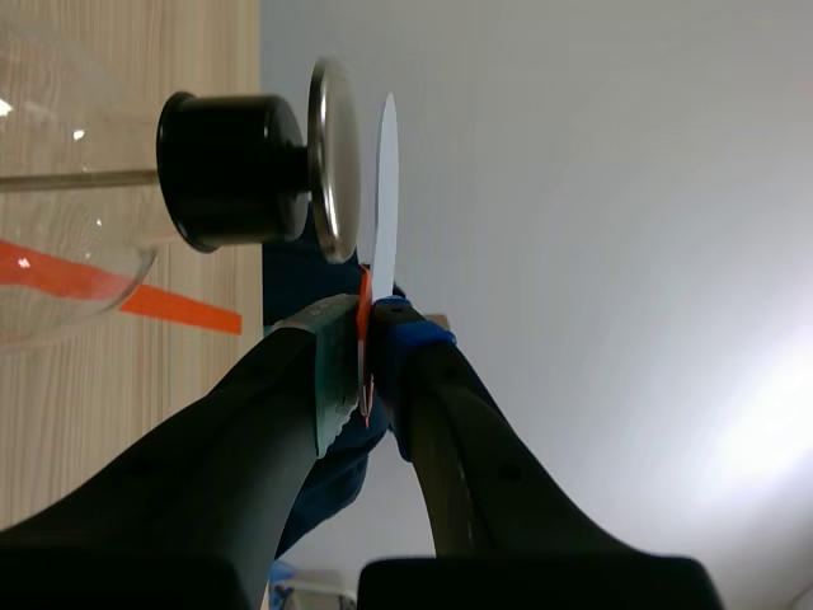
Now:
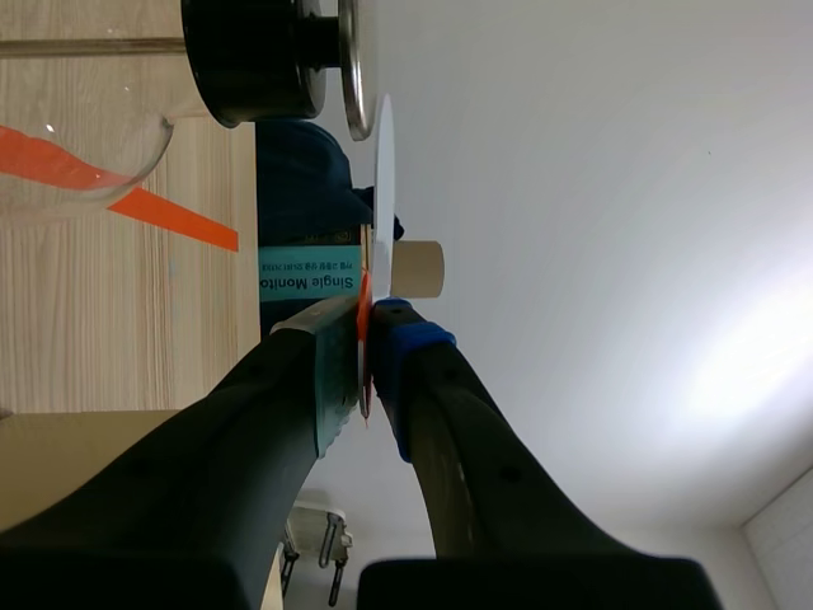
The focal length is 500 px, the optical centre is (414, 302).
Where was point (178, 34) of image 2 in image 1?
[151, 167]
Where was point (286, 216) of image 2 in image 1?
[292, 295]
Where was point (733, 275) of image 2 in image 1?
[750, 335]
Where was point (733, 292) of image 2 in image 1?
[752, 353]
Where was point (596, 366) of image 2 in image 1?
[615, 433]
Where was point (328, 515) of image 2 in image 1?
[340, 598]
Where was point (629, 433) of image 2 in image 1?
[656, 504]
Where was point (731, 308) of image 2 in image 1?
[751, 369]
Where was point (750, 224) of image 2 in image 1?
[762, 284]
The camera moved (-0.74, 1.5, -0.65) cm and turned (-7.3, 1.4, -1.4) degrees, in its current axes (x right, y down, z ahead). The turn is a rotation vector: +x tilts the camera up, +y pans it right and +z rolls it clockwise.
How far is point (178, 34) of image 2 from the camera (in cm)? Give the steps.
Match in image 1: (151, 167)
Lens distortion: small
Without the rotation = (151, 167) rotated by (7.3, -1.4, 1.4) degrees = (127, 86)
Shift in y = 86 − 34 = 52 px
Pixels from centre = 86 − 302 = -216 px
Depth = (focal length × move down − pixels from centre × move ahead) / shift = (500 × 1.5 − (-216) × (-0.65)) / 52 = (750 − 140.4) / 52 = 609.6 / 52 = 11.7 cm
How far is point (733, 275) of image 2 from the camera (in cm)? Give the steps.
Match in image 1: (750, 335)
Lens distortion: small
Without the rotation = (750, 335) rotated by (7.3, -1.4, 1.4) degrees = (732, 279)
Shift in y = 279 − 275 = 4 px, too small to triangulate
Estimated depth ≈ 121.6 cm
